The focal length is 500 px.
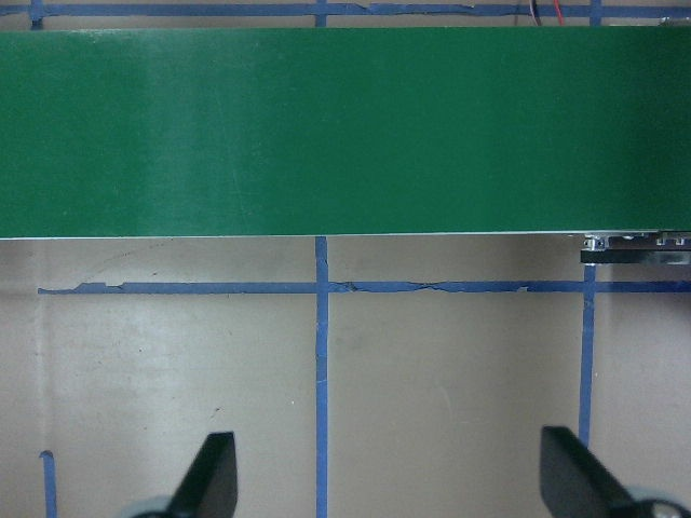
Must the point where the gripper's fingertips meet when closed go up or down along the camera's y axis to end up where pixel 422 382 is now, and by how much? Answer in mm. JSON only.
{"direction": "down", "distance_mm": 55}

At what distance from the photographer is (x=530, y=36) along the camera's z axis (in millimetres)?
360

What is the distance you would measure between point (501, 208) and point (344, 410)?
0.227 m

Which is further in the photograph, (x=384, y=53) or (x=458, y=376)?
(x=458, y=376)

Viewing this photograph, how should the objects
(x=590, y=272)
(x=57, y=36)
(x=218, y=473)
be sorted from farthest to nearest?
(x=590, y=272) → (x=57, y=36) → (x=218, y=473)

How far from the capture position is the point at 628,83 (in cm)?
36.5

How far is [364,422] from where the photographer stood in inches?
17.87

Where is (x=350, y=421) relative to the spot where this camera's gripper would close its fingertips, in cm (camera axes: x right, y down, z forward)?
(-1.2, 9.1, 29.4)

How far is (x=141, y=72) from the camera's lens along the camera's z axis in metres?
0.359

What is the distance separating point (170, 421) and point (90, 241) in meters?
0.177

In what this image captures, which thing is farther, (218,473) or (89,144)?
(89,144)

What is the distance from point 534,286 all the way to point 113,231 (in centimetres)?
35.0

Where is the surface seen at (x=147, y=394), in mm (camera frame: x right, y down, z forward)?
(-185, 125, 450)

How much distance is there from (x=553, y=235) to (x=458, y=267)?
0.089 meters

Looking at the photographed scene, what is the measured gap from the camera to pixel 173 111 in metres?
0.361

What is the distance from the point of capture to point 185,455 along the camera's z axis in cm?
45.5

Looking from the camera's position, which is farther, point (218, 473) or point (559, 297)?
point (559, 297)

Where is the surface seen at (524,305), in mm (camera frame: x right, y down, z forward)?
(155, 45, 448)

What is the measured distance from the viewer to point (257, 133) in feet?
1.189

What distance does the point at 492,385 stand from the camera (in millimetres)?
453

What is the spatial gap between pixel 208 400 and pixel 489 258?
283 millimetres

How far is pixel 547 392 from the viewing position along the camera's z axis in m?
0.454

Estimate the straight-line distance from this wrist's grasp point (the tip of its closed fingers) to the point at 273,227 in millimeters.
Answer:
229

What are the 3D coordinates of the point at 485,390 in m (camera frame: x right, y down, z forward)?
(0.121, 0.122, 0.453)

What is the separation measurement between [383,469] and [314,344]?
132 millimetres

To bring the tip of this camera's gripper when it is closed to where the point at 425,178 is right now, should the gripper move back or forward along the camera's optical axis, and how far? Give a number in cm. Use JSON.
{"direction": "forward", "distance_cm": 20.5}

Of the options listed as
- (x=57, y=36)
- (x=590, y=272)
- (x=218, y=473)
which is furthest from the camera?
(x=590, y=272)
